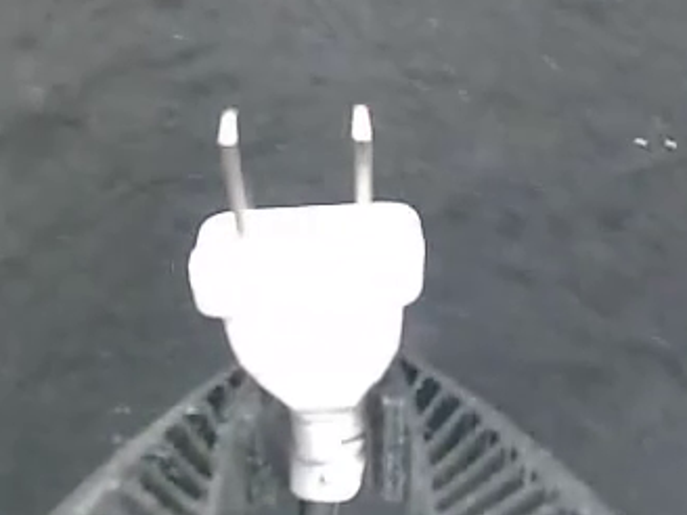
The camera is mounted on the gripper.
What's the distance from my viewpoint to the point at column 375, row 444? Answer in a sentence.
Answer:
The depth is 124 millimetres.
What is the direct line distance between the white two-prong plug at column 308, row 281 and the point at column 227, row 505? Tell me briefly.
Answer:
Somewhere around 26 millimetres.
Guess how far the white two-prong plug at column 308, row 281 is from the lens. Answer in a sentence.
Answer:
The white two-prong plug at column 308, row 281 sits about 110 millimetres away.
Give the depth of the point at column 350, row 229 relative to the camera. Tell me briefly.
Answer:
Around 110 millimetres.
Does the point at column 227, row 505 or the point at column 635, row 356 sit farther from the camera? Answer in a sentence.
Answer:
The point at column 635, row 356 is farther.
Distance of the point at column 401, row 80 from the lens? Answer in a sentence.
Answer:
The camera is 198 millimetres from the point at column 401, row 80.
distance from camera to the point at column 319, row 264? Tell me briefly.
Answer:
Looks like 110 millimetres.
Can you measure the point at column 375, row 444 to the point at column 319, row 264? Tell me briefly.
Answer:
Roughly 28 millimetres.
